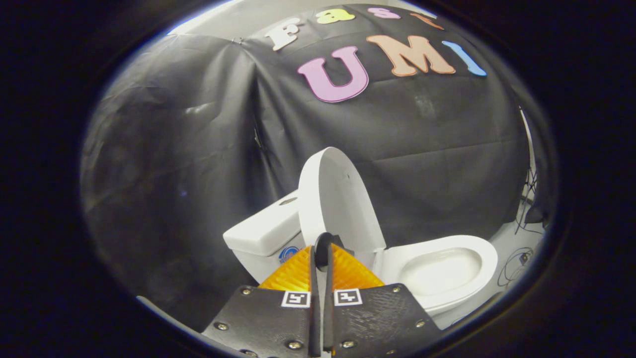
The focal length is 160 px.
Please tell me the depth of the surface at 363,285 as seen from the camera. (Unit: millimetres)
Approximately 79 mm.
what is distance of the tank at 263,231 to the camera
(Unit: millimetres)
The depth is 203 mm.
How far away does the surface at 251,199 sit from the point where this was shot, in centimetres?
It's about 54.0 cm away.
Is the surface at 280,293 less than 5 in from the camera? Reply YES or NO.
YES.
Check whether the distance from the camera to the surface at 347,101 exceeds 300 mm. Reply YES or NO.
YES.
